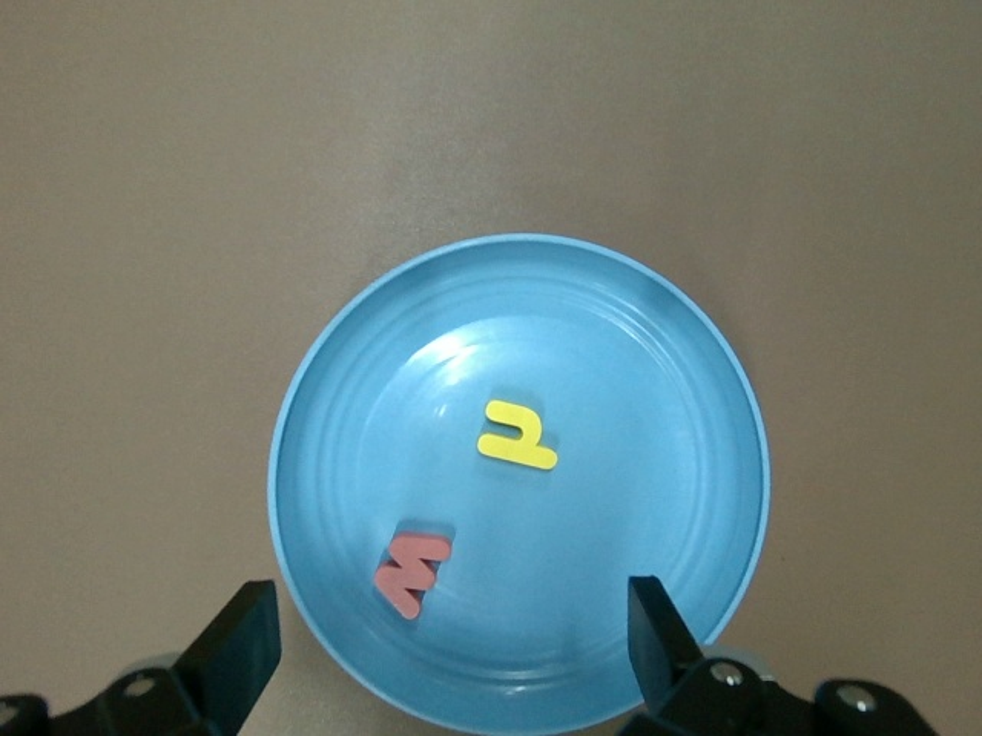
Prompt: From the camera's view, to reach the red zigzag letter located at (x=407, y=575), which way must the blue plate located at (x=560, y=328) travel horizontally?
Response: left

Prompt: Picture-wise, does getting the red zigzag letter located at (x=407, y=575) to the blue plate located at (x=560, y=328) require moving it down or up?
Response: up

